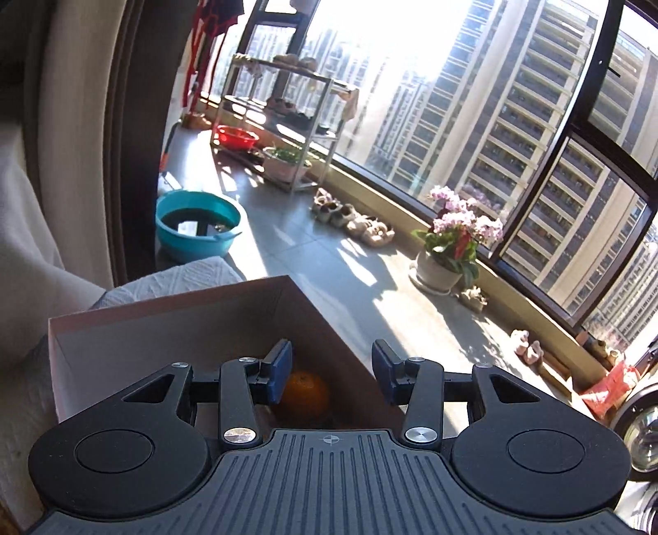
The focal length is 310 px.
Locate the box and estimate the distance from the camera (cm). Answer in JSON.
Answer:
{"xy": [164, 329], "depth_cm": 19.8}

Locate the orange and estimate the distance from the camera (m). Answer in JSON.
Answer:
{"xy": [306, 393], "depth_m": 0.206}

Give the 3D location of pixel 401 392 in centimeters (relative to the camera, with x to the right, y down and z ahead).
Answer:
(2.4, 4.0, 9.5)

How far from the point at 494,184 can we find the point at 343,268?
1.08 metres

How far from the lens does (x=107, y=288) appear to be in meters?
0.41

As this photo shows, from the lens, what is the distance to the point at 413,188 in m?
1.93

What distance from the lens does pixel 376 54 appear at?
1.71 metres

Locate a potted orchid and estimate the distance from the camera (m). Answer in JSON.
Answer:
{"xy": [452, 243], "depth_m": 1.405}

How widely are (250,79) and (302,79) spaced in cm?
60.4

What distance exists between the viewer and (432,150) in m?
1.79

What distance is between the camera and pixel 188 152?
194.9 cm

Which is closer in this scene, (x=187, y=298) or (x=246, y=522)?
(x=246, y=522)

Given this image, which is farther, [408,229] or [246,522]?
[408,229]

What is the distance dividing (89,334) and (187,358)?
0.09m

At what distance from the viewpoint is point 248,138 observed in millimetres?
2105

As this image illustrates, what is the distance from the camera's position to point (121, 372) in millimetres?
186

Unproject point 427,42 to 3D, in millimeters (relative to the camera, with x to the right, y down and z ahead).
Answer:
(653, -1520, 1548)

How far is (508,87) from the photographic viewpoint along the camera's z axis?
4.535 ft

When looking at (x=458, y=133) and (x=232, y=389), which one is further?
(x=458, y=133)

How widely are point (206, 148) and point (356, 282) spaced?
1.61 metres
